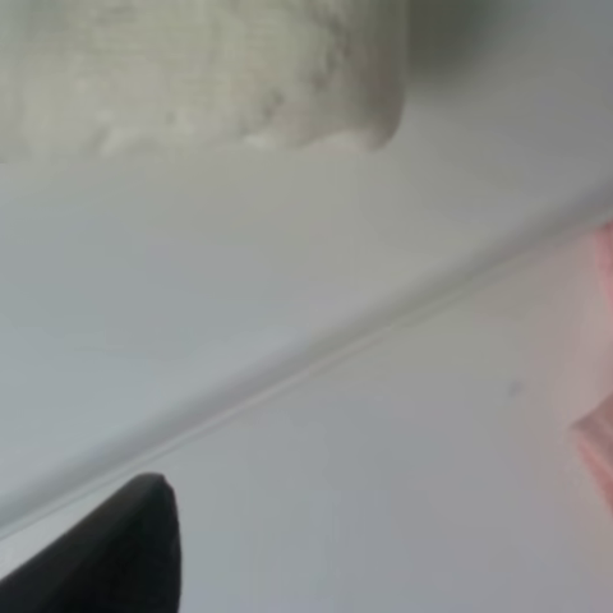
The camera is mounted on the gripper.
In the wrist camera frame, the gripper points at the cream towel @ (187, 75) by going up.
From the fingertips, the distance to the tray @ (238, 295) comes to 0.095m.
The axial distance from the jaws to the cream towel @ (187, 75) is 0.018m.
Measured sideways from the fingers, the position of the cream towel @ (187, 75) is 0.034m to the left.
